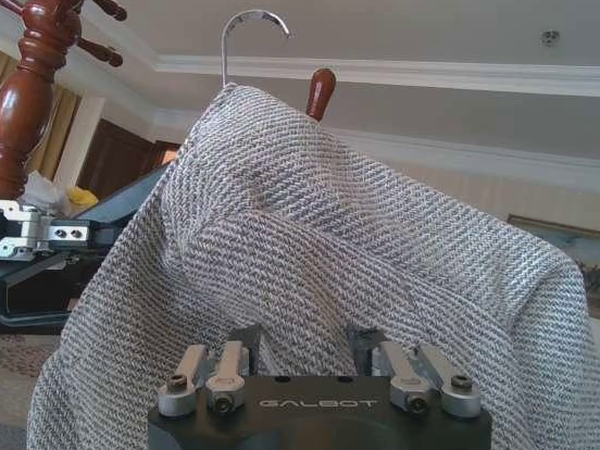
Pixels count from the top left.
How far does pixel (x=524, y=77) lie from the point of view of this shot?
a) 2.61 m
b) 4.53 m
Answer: a
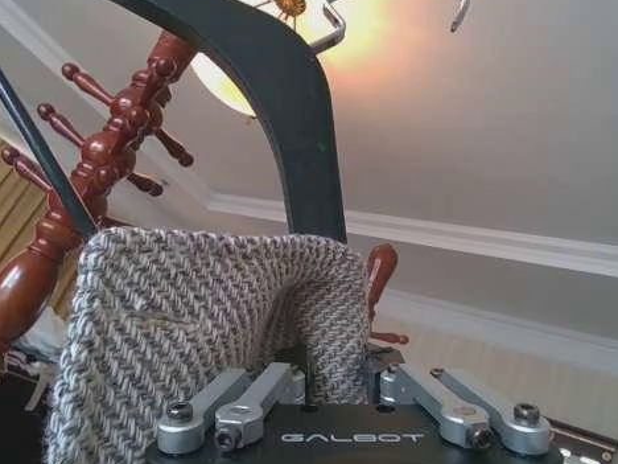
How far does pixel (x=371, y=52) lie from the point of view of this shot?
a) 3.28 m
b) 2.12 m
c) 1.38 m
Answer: b
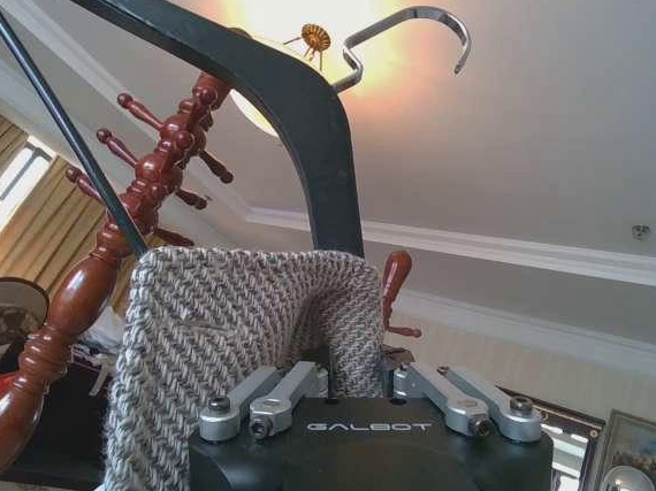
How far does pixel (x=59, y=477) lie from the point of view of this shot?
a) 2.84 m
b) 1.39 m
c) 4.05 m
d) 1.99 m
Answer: a
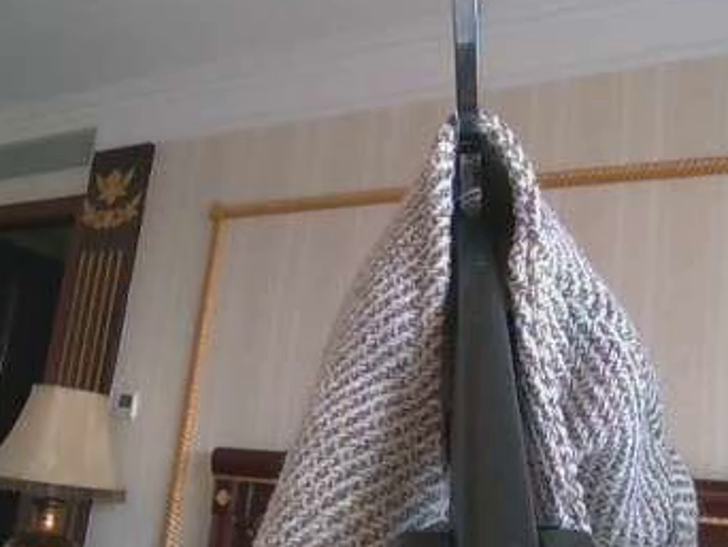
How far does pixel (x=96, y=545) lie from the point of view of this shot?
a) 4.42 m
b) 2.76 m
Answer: b
